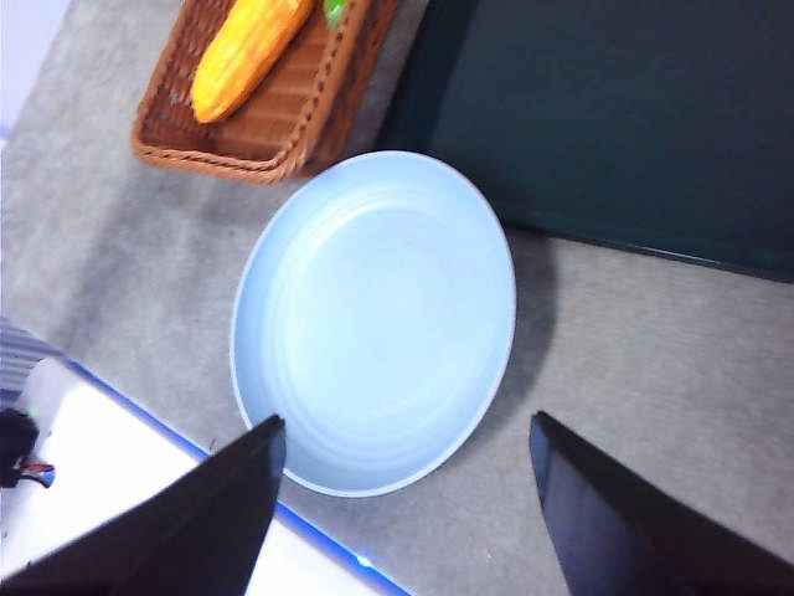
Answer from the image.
- farther from the fingertips — the brown wicker basket at (x=295, y=143) or the corn?
= corn
- how far and which way, in camera directions (left/right, up/down, forward/back), is the light-blue plate at (x=374, y=322) from the corn at (x=257, y=30)? Report lengths in inches. A rough figure will do.
= right 4; down 8; back 3
